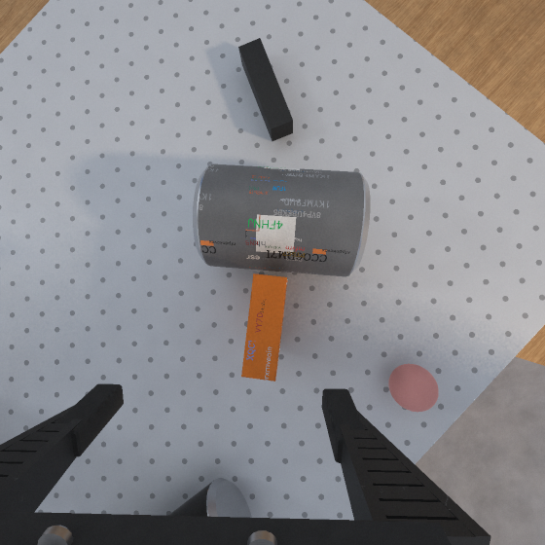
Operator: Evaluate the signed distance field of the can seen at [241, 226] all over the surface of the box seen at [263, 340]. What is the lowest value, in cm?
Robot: 0.5
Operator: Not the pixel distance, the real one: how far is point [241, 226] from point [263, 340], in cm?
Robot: 7.0
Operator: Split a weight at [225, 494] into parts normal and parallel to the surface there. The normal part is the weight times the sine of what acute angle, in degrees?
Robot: 0
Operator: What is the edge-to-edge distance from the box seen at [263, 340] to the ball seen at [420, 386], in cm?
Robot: 8.8
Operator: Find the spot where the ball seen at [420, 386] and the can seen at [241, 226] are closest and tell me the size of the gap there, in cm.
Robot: 8.4
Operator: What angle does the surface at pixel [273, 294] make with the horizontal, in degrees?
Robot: 0
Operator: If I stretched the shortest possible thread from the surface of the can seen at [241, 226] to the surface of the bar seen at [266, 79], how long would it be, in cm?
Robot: 4.5
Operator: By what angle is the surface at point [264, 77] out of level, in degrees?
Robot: 0
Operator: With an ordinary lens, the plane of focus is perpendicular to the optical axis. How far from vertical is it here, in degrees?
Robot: 86
